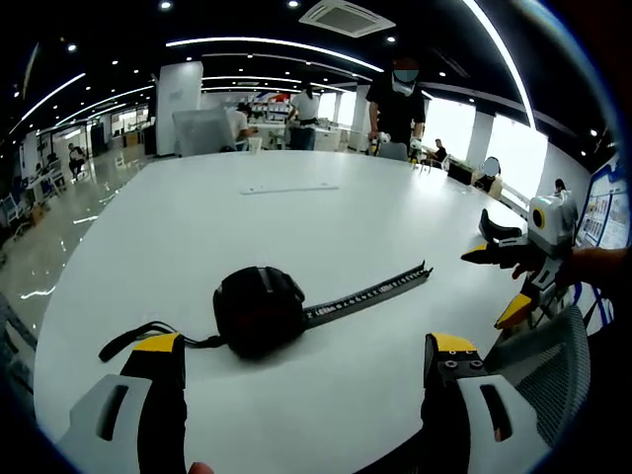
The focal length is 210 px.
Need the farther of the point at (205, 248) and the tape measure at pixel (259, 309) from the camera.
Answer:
The point at (205, 248)
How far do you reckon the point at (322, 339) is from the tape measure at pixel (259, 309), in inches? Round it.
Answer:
4 in
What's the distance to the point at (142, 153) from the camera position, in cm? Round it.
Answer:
334 cm
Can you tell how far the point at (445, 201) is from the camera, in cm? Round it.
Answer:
76 cm
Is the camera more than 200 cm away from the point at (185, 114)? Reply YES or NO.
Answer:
NO
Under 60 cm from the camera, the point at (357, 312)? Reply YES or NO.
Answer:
YES
